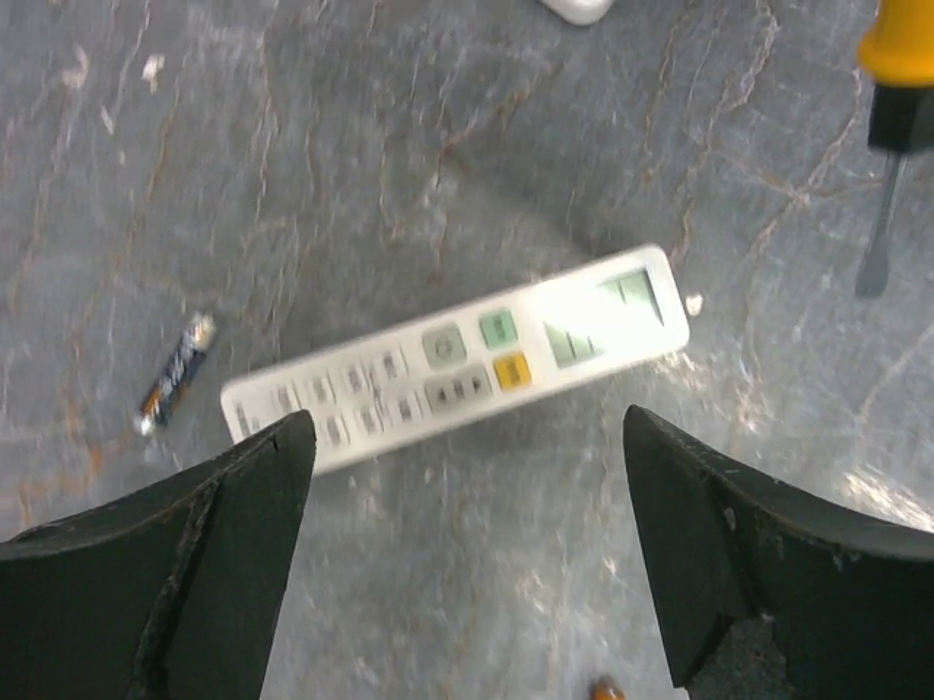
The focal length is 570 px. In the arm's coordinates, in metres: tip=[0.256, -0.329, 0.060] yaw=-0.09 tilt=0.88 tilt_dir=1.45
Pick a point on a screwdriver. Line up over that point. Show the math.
Screwdriver: at (896, 50)
Going straight down, the gripper lands at: (464, 414)
Error right in the image ~ 0.064 m
Error up in the image ~ 0.065 m
Image right, in the arm's axes = (cos(yaw), sin(yaw)) = (cos(-0.09), sin(-0.09)) = (0.996, -0.090)
Image up, in the arm's axes = (-sin(yaw), cos(yaw)) = (0.090, 0.996)
Move = error right * image right + error up * image up = 0.064 * (0.996, -0.090) + 0.065 * (0.090, 0.996) = (0.070, 0.059) m
New position = tip + move = (0.256, -0.329) + (0.070, 0.059) = (0.326, -0.270) m
Distance to move = sqrt(0.070**2 + 0.059**2) = 0.092 m
Already lined up (within 0.02 m)? 0.092 >= 0.02, so no
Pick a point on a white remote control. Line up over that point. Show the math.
White remote control: at (394, 387)
Going straight down, the gripper lands at: (464, 414)
Error right in the image ~ -0.022 m
Error up in the image ~ 0.009 m
Image right, in the arm's axes = (cos(yaw), sin(yaw)) = (cos(-0.09), sin(-0.09)) = (0.996, -0.090)
Image up, in the arm's axes = (-sin(yaw), cos(yaw)) = (0.090, 0.996)
Move = error right * image right + error up * image up = -0.022 * (0.996, -0.090) + 0.009 * (0.090, 0.996) = (-0.021, 0.011) m
New position = tip + move = (0.256, -0.329) + (-0.021, 0.011) = (0.235, -0.318) m
Distance to move = sqrt((-0.021)**2 + 0.011**2) = 0.024 m
Already lined up (within 0.02 m)? 0.024 >= 0.02, so no
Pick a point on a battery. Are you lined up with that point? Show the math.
Battery: at (190, 353)
Going straight down, the gripper lands at: (464, 414)
Error right in the image ~ -0.089 m
Error up in the image ~ 0.020 m
Image right, in the arm's axes = (cos(yaw), sin(yaw)) = (cos(-0.09), sin(-0.09)) = (0.996, -0.090)
Image up, in the arm's axes = (-sin(yaw), cos(yaw)) = (0.090, 0.996)
Move = error right * image right + error up * image up = -0.089 * (0.996, -0.090) + 0.020 * (0.090, 0.996) = (-0.087, 0.028) m
New position = tip + move = (0.256, -0.329) + (-0.087, 0.028) = (0.169, -0.301) m
Distance to move = sqrt((-0.087)**2 + 0.028**2) = 0.091 m
Lined up (within 0.02 m)? 0.091 >= 0.02, so no
